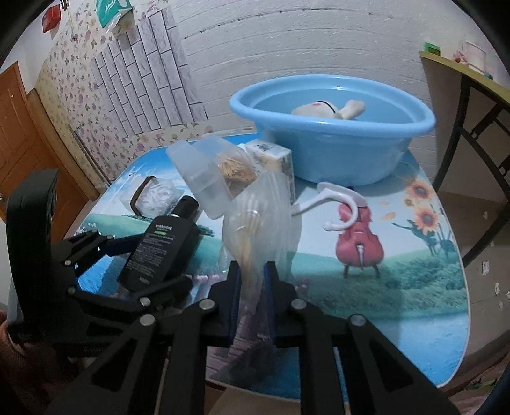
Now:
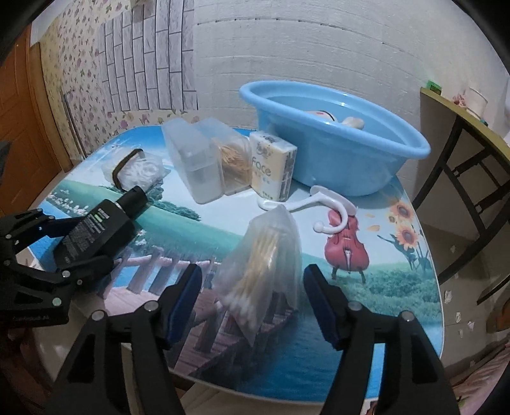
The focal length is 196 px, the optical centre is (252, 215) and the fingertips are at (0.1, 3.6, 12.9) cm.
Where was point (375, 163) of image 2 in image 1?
[380, 148]
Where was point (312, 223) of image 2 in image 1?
[321, 222]
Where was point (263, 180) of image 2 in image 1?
[266, 187]
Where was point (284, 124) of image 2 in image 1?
[277, 130]
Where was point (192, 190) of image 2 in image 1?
[203, 207]
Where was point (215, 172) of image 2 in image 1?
[221, 187]
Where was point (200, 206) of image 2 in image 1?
[213, 221]
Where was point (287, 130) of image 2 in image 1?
[282, 134]
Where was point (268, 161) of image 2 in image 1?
[266, 169]
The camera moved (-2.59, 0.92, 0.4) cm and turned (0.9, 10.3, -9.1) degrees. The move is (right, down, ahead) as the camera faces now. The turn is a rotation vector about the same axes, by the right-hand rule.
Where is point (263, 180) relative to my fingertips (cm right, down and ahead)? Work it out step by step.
In image 1: (266, 187)
Lens distortion: small
Without the rotation = (266, 187) rotated by (-0.9, -10.3, 9.1) degrees = (235, 190)
Shift in x = 235 − 263 = -28 px
Pixels from centre = 235 − 252 = -17 px
Depth = (focal length × move right − pixels from centre × move ahead) ÷ shift = (196 × (-2.59) − (-17) × 0.4) ÷ (-28) = (-507.64 − (-6.8)) ÷ (-28) = -500.84 ÷ (-28) = 17.9 cm
Right of the camera = (x − centre x) × depth ÷ focal length = (263 − 252) × 17.9 ÷ 196 = 1.0 cm
Down from the camera = (y − centre y) × depth ÷ focal length = (180 − 215) × 17.9 ÷ 196 = -3.2 cm
Offset = (right, down, depth) − fingertips = (1.0, -3.2, 17.9) − (0.1, 3.6, 12.9) = (0.9, -6.8, 5.0) cm
Between the fingers? no
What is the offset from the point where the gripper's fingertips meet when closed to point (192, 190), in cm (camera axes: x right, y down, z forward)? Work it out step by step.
In image 1: (203, 207)
Lens distortion: small
Without the rotation = (203, 207) rotated by (-0.9, -10.3, 9.1) degrees = (165, 199)
Shift in x = 165 − 192 = -27 px
Pixels from centre = 165 − 252 = -87 px
Depth = (focal length × move right − pixels from centre × move ahead) ÷ shift = (196 × (-2.59) − (-87) × 0.4) ÷ (-27) = (-507.64 − (-34.8)) ÷ (-27) = -472.84 ÷ (-27) = 17.5 cm
Right of the camera ≈ -5.6 cm
Down from the camera ≈ -2.3 cm
Offset = (right, down, depth) − fingertips = (-5.6, -2.3, 17.5) − (0.1, 3.6, 12.9) = (-5.7, -5.9, 4.6) cm
Between the fingers? no
